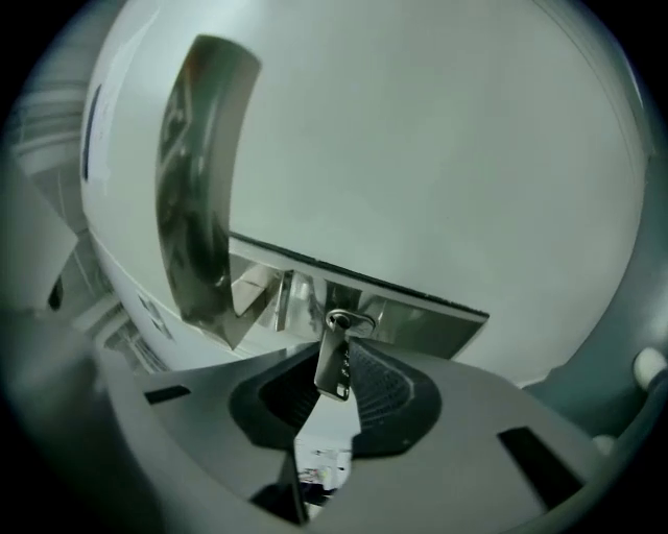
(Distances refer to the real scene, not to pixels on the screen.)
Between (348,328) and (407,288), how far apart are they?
60 millimetres

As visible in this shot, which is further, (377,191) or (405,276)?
(405,276)

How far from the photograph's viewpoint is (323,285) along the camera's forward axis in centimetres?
11.7

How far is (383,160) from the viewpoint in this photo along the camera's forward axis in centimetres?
8.6

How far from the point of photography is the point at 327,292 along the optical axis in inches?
4.73

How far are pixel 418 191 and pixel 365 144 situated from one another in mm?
44

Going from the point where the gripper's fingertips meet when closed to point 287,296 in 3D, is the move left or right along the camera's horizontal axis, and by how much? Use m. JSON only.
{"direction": "left", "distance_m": 0.033}

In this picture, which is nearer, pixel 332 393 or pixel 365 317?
pixel 332 393

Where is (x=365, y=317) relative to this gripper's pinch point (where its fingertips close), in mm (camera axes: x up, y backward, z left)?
(6, -26, -33)

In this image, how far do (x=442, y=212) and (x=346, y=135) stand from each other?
0.264ft

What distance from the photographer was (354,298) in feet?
0.411

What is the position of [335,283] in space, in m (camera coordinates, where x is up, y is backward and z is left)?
(-0.014, -0.115, 0.000)

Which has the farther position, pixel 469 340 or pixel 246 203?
pixel 469 340

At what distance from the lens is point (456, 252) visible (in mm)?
103

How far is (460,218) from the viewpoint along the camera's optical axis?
0.093m

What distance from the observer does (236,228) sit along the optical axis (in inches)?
4.64

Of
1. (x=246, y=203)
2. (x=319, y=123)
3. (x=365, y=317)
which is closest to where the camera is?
(x=319, y=123)

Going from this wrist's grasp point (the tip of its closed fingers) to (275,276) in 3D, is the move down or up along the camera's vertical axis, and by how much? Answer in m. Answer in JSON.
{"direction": "up", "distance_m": 0.043}

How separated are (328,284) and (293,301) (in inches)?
1.43

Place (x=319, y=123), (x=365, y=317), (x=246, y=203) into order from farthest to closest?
(x=365, y=317)
(x=246, y=203)
(x=319, y=123)

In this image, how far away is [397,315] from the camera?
4.83 inches

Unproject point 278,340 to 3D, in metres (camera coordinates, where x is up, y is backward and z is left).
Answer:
(-0.090, -0.168, 0.067)

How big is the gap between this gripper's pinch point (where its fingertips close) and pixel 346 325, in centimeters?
2.9

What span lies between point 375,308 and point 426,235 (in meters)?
0.071

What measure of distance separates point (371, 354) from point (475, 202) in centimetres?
12.3

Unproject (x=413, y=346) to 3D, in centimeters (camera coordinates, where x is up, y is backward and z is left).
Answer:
(-8.7, -14.4, -8.1)

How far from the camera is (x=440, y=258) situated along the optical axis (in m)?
0.107
